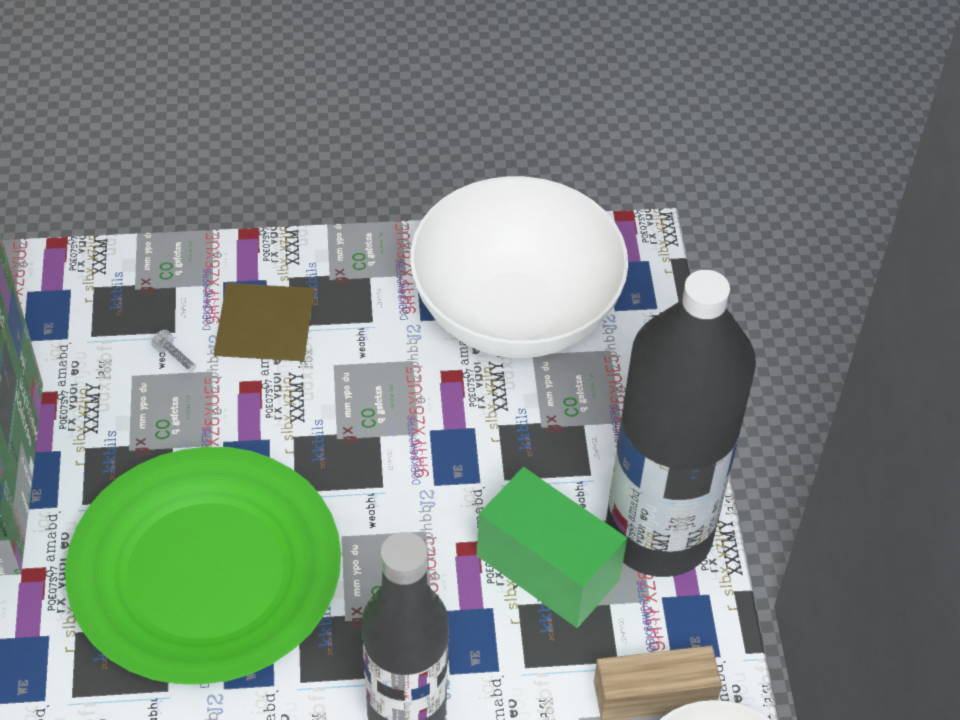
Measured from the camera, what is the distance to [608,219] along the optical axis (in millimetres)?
1580

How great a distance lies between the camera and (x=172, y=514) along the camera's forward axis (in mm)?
1468

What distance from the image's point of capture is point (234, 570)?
4.720ft

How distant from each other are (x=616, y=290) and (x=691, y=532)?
25.0 cm

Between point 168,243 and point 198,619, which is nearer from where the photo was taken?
point 198,619

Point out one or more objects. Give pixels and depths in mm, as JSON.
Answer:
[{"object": "tile", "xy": [264, 322], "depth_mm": 1586}, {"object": "bolt", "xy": [167, 345], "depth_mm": 1559}]

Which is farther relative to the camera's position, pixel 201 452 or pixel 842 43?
pixel 842 43

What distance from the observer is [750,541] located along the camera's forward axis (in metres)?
2.403

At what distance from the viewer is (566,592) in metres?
1.393

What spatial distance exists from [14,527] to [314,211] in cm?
136.5

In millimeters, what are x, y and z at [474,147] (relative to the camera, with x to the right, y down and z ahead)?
(-8, -327, 2814)

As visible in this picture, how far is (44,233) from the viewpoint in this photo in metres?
2.689

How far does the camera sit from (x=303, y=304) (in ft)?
5.247

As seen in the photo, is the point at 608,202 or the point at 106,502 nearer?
the point at 106,502

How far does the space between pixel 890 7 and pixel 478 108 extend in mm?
726

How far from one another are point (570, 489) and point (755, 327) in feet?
3.855

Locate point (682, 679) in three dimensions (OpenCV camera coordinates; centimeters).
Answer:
(15.0, 23.6, 135.3)

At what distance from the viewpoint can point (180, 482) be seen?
1.478 meters
